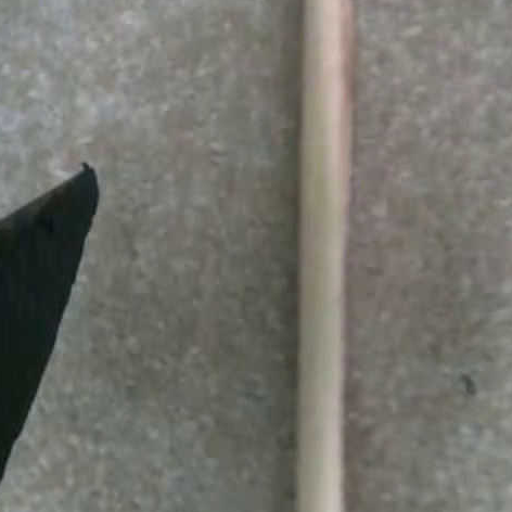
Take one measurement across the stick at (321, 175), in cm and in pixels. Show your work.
True span: about 1.7 cm
Opposite edges: (299, 175), (350, 175)
Apparent span = 350 - 299 = 51 px
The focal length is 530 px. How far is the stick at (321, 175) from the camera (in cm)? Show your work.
Distance from the camera = focal length * true span / apparent span = 530 * 1.7 / 51 = 17.7 cm
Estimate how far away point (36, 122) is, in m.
0.193
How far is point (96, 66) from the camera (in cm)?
19.6
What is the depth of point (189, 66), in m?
0.193
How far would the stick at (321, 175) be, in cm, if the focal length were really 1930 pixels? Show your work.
Distance from the camera = focal length * true span / apparent span = 1930 * 1.7 / 51 = 64.3 cm
